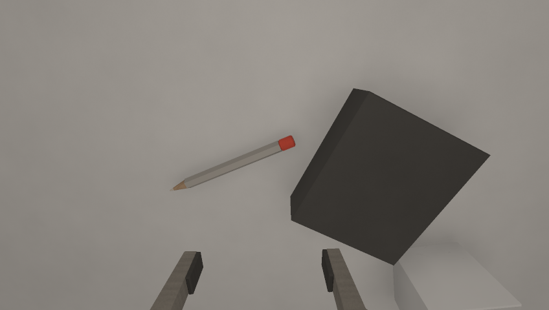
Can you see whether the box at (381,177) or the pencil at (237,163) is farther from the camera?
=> pencil
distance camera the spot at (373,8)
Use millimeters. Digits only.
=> 155
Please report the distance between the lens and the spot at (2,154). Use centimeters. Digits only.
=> 20.6
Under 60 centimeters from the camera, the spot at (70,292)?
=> Yes
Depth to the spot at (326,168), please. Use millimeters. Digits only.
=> 156
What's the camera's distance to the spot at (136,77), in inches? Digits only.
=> 7.0
